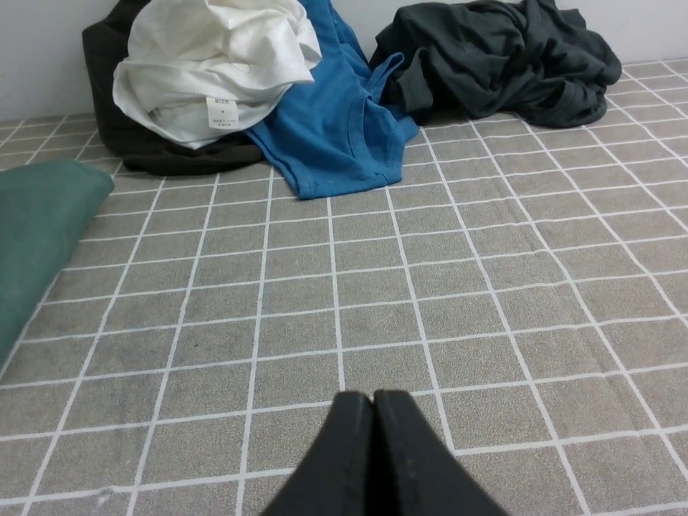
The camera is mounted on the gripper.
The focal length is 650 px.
Prompt: Find which of point (140,493) and point (377,355) lies farther from the camera.
Response: Point (377,355)

Prompt: Guess how far point (183,276) is from the lens.
Response: 439 mm

Prompt: What's the range from the camera to point (2,183)?
Response: 441 mm

Prompt: What's the z-distance of point (244,491) from the camera?
Response: 290 mm

Prompt: depth of point (61,420)
Response: 334 mm

Prompt: Estimate the camera's range to point (684,380).
Response: 324 mm

